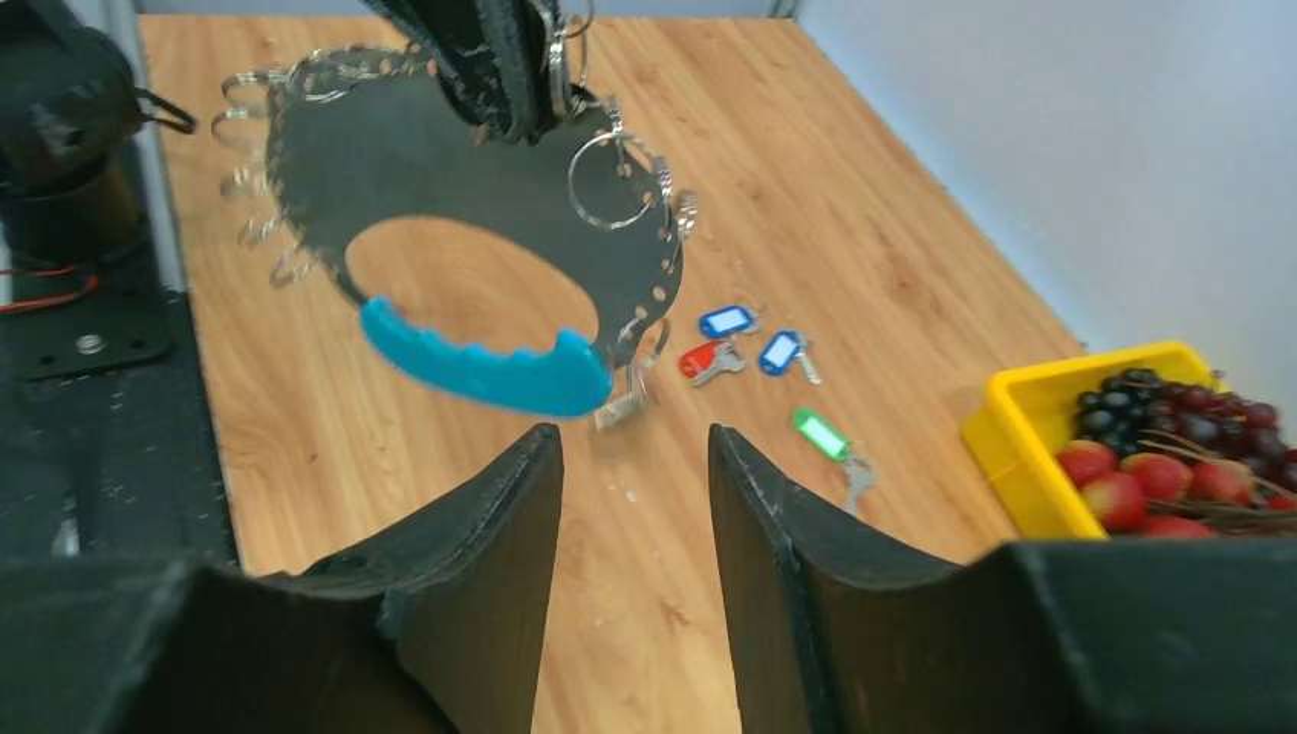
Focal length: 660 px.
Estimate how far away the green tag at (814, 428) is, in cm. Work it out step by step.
Real size ~ 4.7 cm
Endpoints: (796, 411), (845, 457)
Size in pixels = sqrt((845 - 796)**2 + (457 - 411)**2) = 67 px
Depth = focal length * real size / size in pixels = 660 * 4.7 / 67 = 46.3 cm
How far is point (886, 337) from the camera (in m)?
0.559
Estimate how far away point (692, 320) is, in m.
0.509
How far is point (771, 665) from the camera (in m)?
0.077
